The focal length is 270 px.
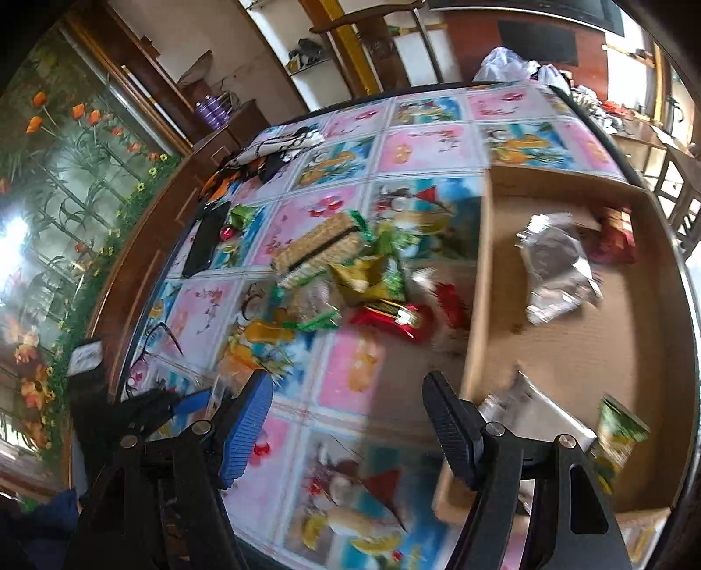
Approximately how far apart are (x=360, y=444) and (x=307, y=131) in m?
0.497

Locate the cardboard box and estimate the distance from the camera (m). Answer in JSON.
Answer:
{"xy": [570, 351], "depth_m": 0.148}

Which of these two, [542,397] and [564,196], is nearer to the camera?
[542,397]

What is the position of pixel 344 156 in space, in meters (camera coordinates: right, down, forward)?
(-0.002, -0.238, 0.393)

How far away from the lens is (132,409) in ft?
0.571

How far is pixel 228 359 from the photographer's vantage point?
28.2 cm

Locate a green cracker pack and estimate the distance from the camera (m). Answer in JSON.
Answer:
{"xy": [316, 250], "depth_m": 0.248}

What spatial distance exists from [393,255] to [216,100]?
63.80 inches

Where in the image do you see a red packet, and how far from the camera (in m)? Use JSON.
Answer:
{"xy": [389, 316], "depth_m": 0.214}

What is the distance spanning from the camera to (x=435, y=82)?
763 millimetres

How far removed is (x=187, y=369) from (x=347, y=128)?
1.646 ft

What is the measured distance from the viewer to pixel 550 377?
149mm

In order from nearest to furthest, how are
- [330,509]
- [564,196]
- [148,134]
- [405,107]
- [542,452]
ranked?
[542,452]
[330,509]
[564,196]
[405,107]
[148,134]

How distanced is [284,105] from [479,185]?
168.5 cm

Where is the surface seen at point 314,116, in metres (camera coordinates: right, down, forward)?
(-0.078, -0.467, 0.557)

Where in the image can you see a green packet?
(617, 433)

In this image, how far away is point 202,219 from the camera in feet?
1.576

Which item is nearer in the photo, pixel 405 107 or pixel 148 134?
pixel 405 107

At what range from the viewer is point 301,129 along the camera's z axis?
0.452 m

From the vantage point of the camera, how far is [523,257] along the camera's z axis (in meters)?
0.183

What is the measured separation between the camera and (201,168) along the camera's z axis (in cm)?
120.7
